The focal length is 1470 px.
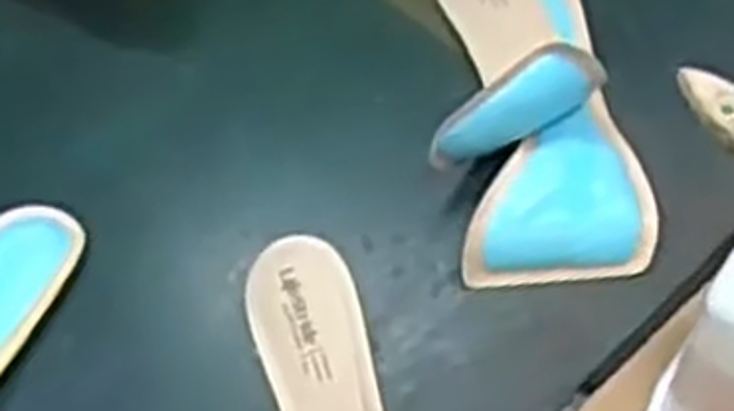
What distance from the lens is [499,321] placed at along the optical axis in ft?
2.25

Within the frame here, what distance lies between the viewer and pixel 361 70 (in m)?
0.77

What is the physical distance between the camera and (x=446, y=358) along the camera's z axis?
682 mm

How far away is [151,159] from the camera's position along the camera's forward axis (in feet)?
2.47

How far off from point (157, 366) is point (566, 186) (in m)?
0.21

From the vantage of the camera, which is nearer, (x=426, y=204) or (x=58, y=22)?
(x=426, y=204)

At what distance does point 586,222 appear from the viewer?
684mm

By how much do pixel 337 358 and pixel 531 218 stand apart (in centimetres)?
11.1

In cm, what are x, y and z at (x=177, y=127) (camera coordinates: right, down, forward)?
(-9.6, -4.0, 76.3)

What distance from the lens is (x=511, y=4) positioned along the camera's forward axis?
0.77 metres

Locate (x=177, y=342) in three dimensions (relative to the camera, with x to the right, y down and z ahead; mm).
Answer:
(-87, 64, 690)

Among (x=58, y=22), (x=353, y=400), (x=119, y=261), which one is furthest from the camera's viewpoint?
(x=58, y=22)

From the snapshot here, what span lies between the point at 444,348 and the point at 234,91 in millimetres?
187

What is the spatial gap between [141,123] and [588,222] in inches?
9.39

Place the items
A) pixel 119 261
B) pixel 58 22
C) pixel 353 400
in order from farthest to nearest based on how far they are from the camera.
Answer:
1. pixel 58 22
2. pixel 119 261
3. pixel 353 400

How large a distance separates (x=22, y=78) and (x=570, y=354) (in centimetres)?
32.0

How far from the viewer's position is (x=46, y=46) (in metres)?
0.79

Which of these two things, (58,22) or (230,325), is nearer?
(230,325)

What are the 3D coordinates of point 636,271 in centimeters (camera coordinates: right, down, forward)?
(12.8, 3.1, 68.9)

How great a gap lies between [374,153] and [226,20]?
12.0 cm

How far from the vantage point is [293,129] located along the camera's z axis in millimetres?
757

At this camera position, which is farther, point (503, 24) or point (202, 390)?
point (503, 24)

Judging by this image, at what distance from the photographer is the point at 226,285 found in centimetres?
70.6
